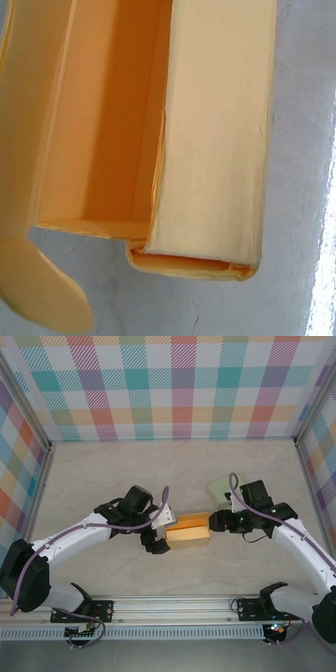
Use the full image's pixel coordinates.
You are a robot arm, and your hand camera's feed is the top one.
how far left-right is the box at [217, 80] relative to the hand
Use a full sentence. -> Taken left-right from the claw, the box at [217, 80] is located 1.0cm right.
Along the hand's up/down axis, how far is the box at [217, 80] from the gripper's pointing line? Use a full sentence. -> In the gripper frame, the vertical correction needed to align with the box at [217, 80] is 3.4cm up.
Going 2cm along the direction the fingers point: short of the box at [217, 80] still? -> Yes.
